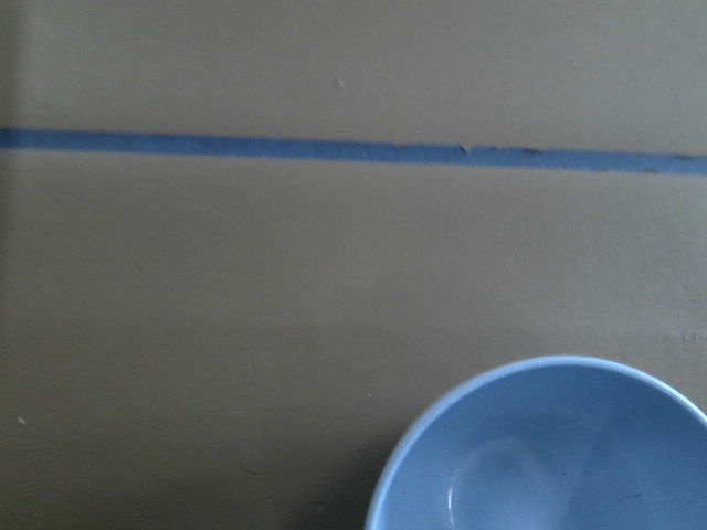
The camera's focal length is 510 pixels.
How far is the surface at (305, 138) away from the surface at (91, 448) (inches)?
6 inches
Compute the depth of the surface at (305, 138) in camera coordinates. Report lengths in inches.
9 inches
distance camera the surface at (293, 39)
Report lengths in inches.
9 inches
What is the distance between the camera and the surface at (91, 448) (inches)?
8 inches
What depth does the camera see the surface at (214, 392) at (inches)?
9 inches
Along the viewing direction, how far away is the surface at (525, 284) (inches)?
9 inches
